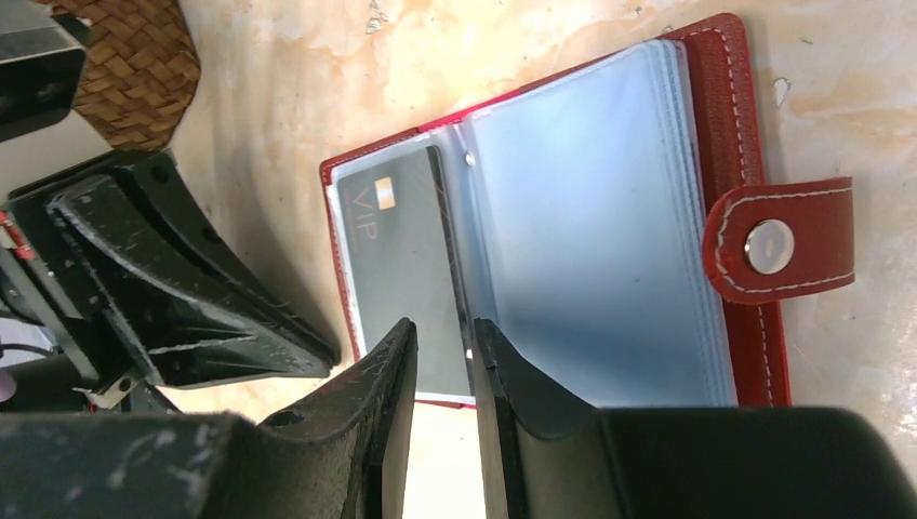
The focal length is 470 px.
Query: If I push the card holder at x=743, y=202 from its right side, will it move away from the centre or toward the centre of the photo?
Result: toward the centre
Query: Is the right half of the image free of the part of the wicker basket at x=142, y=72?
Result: yes
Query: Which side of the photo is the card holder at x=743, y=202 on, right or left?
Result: right
